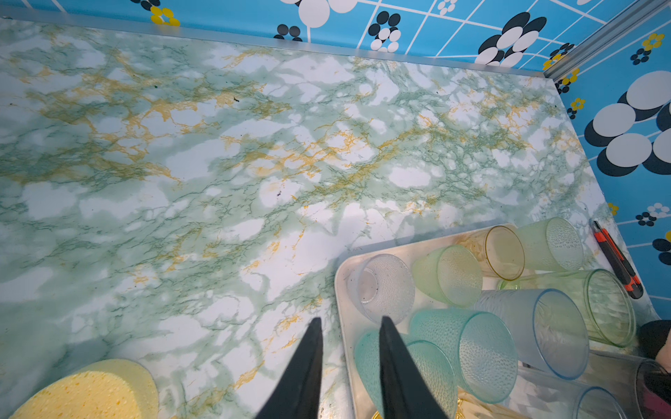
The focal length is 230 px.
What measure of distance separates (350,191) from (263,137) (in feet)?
0.516

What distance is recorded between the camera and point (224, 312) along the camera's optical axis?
285mm

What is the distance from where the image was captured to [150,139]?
12.28 inches

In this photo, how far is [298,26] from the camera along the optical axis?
1.424ft

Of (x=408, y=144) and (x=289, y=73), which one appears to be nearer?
(x=289, y=73)

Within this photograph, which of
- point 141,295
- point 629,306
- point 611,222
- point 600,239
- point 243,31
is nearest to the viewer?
point 141,295

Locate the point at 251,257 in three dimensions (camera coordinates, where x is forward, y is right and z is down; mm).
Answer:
(311, -130, 78)

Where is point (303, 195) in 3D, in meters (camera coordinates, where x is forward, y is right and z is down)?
(0.355, -0.070, 0.001)

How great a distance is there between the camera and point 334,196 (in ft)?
1.214

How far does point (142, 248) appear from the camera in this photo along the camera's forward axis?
0.277 metres

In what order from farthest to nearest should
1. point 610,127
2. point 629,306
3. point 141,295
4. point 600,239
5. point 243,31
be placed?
point 610,127 > point 600,239 > point 243,31 > point 629,306 > point 141,295

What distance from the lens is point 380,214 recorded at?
386 millimetres

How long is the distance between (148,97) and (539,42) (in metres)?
0.843

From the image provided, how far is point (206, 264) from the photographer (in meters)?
0.293

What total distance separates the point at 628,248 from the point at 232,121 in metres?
0.949

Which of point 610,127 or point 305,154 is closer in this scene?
point 305,154

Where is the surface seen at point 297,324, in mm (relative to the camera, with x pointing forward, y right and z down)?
(306, -68, 158)

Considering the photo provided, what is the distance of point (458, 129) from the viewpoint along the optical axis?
1.628ft

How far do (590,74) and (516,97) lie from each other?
0.829ft

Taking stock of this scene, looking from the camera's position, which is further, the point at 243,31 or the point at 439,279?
the point at 243,31

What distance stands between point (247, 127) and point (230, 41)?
156 millimetres

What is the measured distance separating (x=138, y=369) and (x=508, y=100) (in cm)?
79.4

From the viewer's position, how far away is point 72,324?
243mm
